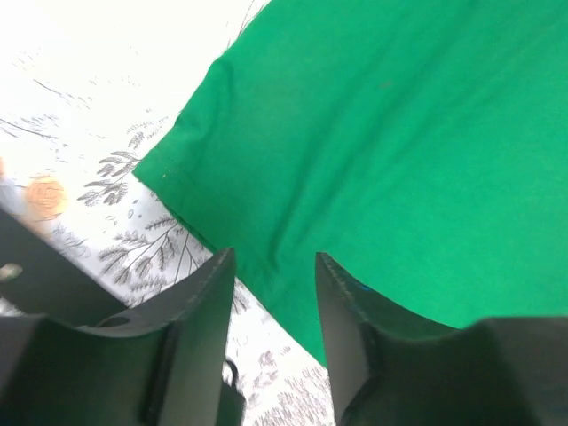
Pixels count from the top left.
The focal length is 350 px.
The Euclidean distance from the gripper fingertips to the green t-shirt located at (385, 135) is 11.4 centimeters.
